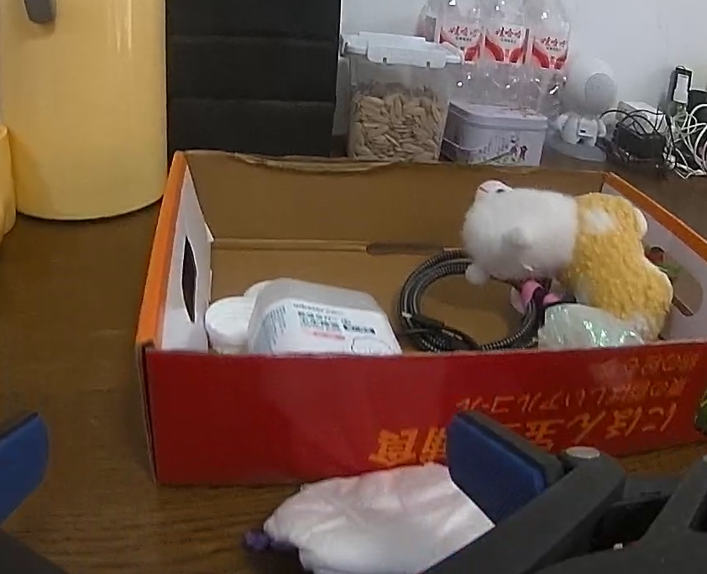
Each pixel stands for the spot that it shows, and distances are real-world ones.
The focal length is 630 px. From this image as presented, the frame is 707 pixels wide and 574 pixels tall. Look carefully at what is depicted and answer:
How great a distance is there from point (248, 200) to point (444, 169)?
0.464 ft

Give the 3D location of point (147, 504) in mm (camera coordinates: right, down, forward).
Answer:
(-81, 90, 235)

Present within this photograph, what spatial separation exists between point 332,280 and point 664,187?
0.535 meters

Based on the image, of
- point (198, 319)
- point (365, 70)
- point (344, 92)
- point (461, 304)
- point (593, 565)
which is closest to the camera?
point (593, 565)

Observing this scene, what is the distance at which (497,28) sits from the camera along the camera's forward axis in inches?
27.38

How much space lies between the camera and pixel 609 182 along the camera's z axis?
46.4cm

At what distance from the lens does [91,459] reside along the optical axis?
250 mm

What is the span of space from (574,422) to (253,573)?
0.150 meters

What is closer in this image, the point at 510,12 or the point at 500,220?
the point at 500,220

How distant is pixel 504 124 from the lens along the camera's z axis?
65.6 centimetres

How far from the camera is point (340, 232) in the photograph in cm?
45.0

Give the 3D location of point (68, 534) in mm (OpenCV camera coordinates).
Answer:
(-108, 99, 213)

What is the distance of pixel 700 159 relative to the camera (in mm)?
804

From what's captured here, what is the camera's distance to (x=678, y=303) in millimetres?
381

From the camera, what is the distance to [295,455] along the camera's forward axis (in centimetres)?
24.2

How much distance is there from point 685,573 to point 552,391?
191 mm

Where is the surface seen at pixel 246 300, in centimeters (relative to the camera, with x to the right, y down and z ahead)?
(-6.0, 0.8, 34.8)

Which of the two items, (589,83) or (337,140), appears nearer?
(337,140)

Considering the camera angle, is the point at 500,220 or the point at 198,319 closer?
the point at 198,319

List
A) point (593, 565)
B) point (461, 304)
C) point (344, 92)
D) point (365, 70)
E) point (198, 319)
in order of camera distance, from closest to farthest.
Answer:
point (593, 565)
point (198, 319)
point (461, 304)
point (365, 70)
point (344, 92)

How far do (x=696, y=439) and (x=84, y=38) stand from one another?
469 mm

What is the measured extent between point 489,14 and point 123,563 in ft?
2.310

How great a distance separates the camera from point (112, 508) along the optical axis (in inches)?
9.02
